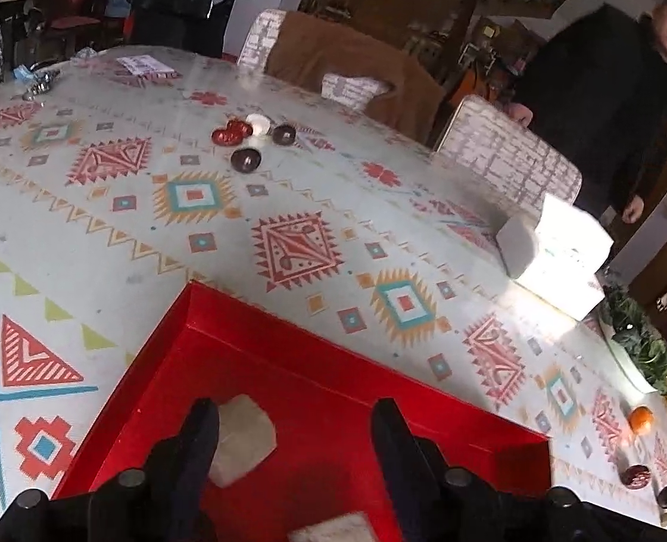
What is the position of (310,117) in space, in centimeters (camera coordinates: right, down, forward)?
(-2.9, -22.2, 49.7)

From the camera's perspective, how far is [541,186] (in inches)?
32.42

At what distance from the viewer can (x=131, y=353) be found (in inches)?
6.38

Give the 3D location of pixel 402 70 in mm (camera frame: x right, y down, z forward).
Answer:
(165, -455, 733)

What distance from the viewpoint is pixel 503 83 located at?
245.1 cm

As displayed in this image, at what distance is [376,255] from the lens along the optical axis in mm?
305

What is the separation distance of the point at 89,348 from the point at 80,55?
562 millimetres

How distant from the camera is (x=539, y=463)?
7.04 inches

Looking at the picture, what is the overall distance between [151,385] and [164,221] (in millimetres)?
129

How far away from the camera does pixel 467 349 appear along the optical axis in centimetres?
26.9

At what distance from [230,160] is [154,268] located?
0.476 ft

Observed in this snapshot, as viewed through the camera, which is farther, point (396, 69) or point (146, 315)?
point (396, 69)

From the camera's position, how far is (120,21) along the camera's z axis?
2.171 m

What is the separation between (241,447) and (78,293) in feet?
0.426

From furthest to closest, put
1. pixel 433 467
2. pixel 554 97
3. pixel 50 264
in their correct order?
pixel 554 97 → pixel 50 264 → pixel 433 467

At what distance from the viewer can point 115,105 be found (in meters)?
0.342

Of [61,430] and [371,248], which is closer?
[61,430]
